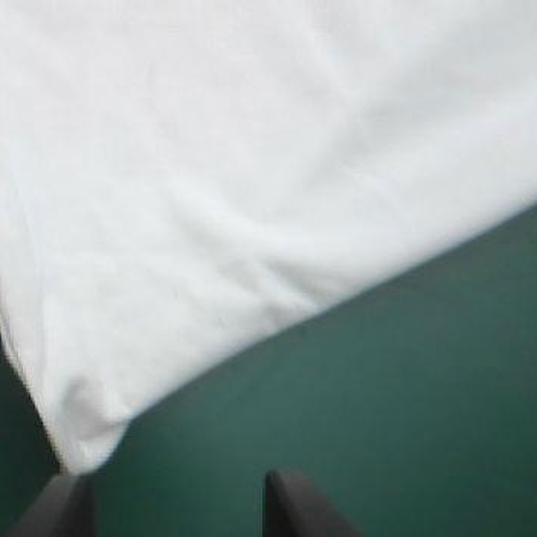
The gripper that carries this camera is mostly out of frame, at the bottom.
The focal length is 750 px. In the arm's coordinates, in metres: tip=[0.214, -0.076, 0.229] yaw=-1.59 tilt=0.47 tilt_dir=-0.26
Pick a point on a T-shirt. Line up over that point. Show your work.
T-shirt: pixel (168, 179)
Going straight down, the gripper lands at: (129, 455)
Offset right in the picture ≈ 0.016 m
Offset up in the picture ≈ 0.099 m
Picture right, in the arm's axes = (cos(yaw), sin(yaw)) = (cos(-1.59), sin(-1.59)) = (-0.019, -1.000)
Picture up, in the arm's axes = (-sin(yaw), cos(yaw)) = (1.000, -0.019)
Move = offset right · picture right + offset up · picture up = 0.016 · (-0.019, -1.000) + 0.099 · (1.000, -0.019) = (0.099, -0.018) m
New position = tip + move = (0.214, -0.076) + (0.099, -0.018) = (0.313, -0.094) m
Distance to move = √(0.099² + (-0.018)²) = 0.101 m
Lined up before the move (within 0.02 m)? 0.101 ≥ 0.02, so no
